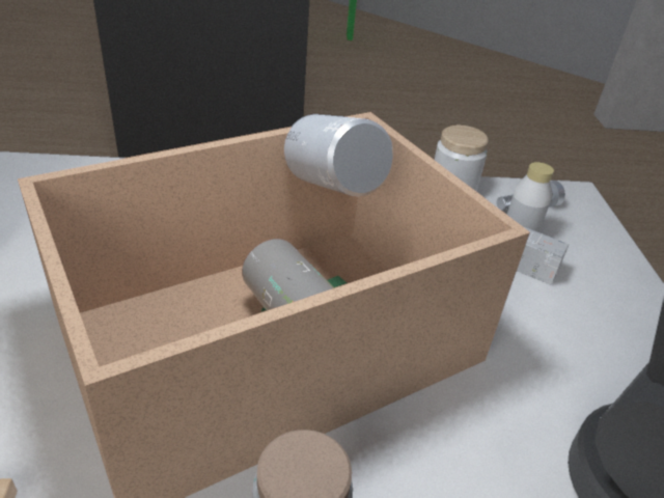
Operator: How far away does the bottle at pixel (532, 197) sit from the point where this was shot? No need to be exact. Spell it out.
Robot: seventy-six centimetres
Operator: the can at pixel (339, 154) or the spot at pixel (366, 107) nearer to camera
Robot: the can at pixel (339, 154)
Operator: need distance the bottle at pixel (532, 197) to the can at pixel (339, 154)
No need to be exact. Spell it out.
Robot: thirty-two centimetres
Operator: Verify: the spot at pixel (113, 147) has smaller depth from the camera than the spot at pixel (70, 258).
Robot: no
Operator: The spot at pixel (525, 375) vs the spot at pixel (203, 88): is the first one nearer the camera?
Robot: yes
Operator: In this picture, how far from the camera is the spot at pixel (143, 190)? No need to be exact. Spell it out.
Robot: fifty-nine centimetres
